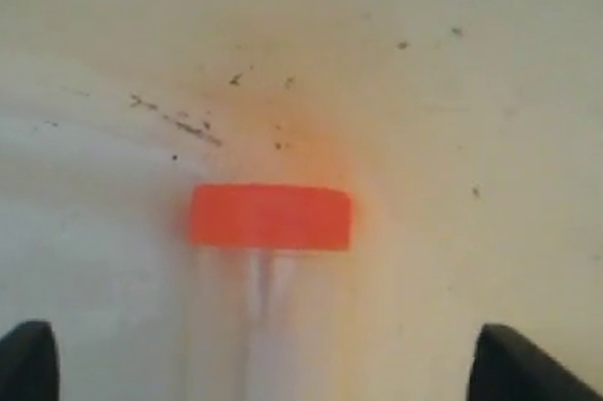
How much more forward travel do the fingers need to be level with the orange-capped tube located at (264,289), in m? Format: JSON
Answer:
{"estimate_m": 0.050}
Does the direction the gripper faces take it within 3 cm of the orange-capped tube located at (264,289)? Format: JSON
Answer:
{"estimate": true}
